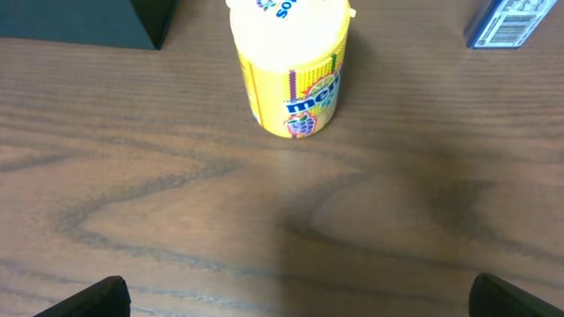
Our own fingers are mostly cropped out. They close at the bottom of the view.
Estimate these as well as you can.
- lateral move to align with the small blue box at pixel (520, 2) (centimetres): right: 14
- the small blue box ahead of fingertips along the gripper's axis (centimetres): 17
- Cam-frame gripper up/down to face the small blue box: up
